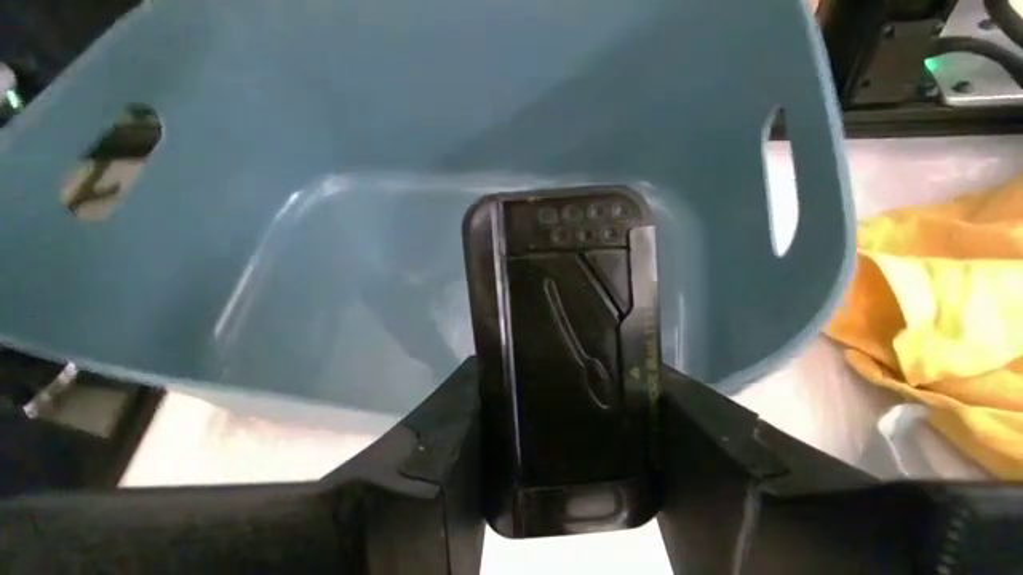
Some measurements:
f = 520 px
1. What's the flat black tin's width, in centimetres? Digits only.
2.8
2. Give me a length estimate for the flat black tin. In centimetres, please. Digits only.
5.4
